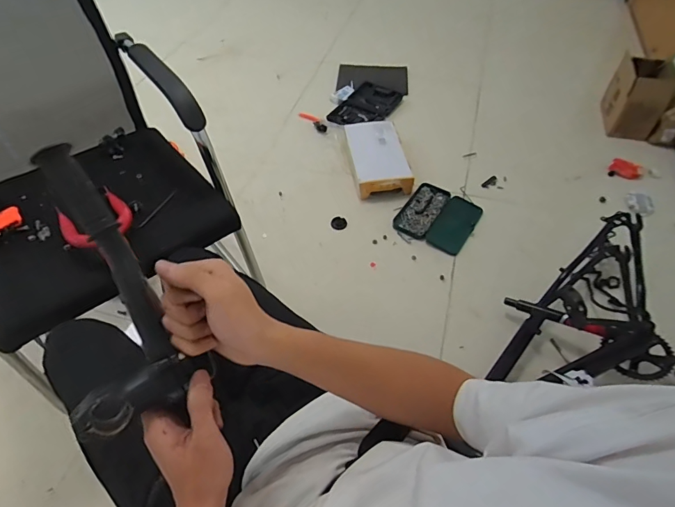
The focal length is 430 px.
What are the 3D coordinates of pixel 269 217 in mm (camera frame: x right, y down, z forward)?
(-229, -121, 1445)

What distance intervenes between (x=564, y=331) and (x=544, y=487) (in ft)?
3.40

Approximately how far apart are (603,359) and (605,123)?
3.418 feet

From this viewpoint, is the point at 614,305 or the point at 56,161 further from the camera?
the point at 614,305

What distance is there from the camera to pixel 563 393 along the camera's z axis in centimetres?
33.1

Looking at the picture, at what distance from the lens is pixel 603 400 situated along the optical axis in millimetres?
297

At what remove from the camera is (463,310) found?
123.3cm

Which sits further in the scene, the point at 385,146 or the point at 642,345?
the point at 385,146

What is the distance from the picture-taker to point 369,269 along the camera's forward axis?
1.35m

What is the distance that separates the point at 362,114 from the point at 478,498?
1.75m

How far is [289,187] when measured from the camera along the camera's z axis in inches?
62.92

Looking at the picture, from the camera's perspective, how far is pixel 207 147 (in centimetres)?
87.5

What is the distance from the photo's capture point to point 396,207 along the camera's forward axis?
1.52 m

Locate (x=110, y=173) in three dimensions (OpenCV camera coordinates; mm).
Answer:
(-501, -176, 943)

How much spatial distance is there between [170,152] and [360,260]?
25.44 inches

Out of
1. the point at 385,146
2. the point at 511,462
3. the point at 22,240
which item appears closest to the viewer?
the point at 511,462

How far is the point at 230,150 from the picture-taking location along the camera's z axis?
171.2 centimetres

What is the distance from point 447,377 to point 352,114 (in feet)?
5.29

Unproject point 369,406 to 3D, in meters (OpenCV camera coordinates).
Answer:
(0.033, 0.155, 0.434)

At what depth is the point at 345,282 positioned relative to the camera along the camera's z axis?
1333 mm

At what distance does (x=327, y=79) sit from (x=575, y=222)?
1.24 metres

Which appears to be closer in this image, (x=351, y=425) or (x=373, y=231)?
(x=351, y=425)

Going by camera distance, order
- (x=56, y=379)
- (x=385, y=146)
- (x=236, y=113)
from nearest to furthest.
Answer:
(x=56, y=379) → (x=385, y=146) → (x=236, y=113)
